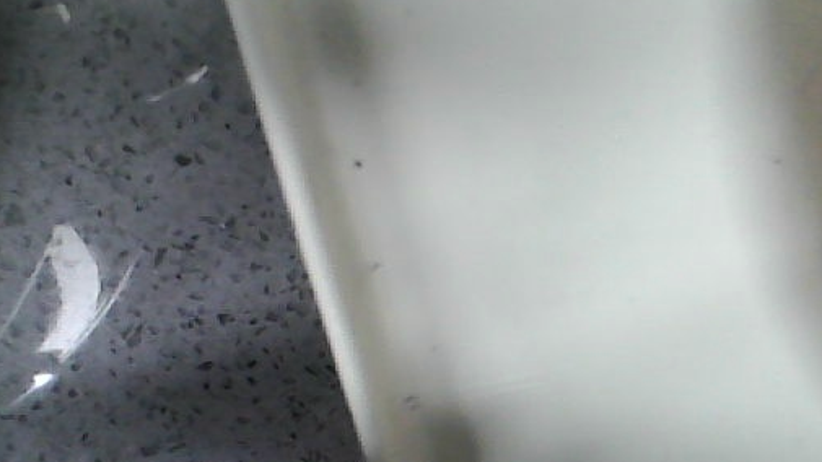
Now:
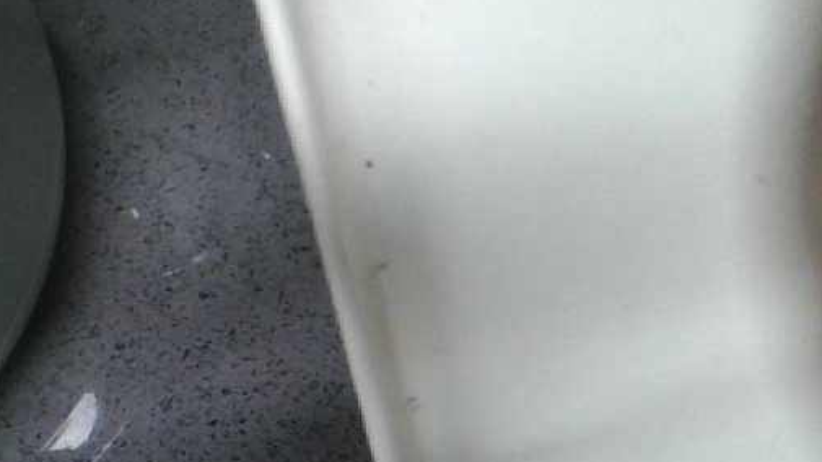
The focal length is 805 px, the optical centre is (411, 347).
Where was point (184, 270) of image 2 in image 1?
[150, 116]
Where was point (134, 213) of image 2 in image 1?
[62, 13]
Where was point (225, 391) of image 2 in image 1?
[223, 317]
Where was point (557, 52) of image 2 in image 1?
out of view
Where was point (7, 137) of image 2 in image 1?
out of view
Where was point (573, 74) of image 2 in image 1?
out of view
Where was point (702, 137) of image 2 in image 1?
out of view
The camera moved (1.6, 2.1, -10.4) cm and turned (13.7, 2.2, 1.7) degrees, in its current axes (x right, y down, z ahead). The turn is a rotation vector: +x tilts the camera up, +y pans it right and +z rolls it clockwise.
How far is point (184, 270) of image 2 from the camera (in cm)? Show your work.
In image 1: (150, 116)
Lens distortion: small
With the camera's turn undone = (150, 116) rotated by (-13.7, -2.2, -1.7) degrees = (122, 321)
Parallax in x = 122 - 184 = -62 px
Pixels from centre = 122 - 411 = -289 px
Depth = (focal length * move right - pixels from centre * move ahead) / parallax = (805 * 1.6 - (-289) * (-10.4)) / (-62) = (1288 - 3005.6) / (-62) = -1717.6 / (-62) = 27.7 cm
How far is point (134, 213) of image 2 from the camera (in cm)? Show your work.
In image 1: (62, 13)
Lens distortion: small
With the camera's turn undone = (62, 13) rotated by (-13.7, -2.2, -1.7) degrees = (42, 228)
Parallax in x = 42 - 134 = -92 px
Pixels from centre = 42 - 411 = -369 px
Depth = (focal length * move right - pixels from centre * move ahead) / parallax = (805 * 1.6 - (-369) * (-10.4)) / (-92) = (1288 - 3837.6) / (-92) = -2549.6 / (-92) = 27.7 cm
